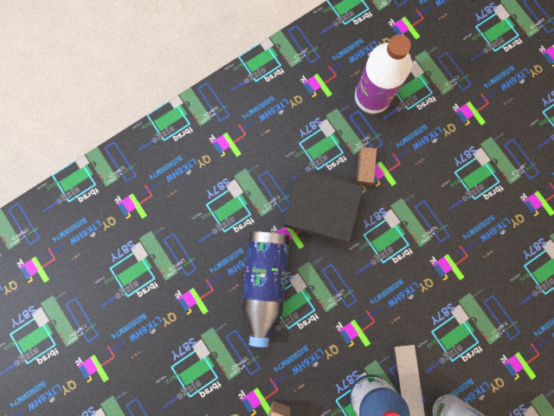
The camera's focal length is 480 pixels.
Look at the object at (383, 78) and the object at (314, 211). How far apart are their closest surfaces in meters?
0.138 meters
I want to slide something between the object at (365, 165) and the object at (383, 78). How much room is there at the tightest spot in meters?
0.068 meters
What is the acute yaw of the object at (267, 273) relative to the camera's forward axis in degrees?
7 degrees
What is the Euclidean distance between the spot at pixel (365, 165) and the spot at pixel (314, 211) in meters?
0.121 meters
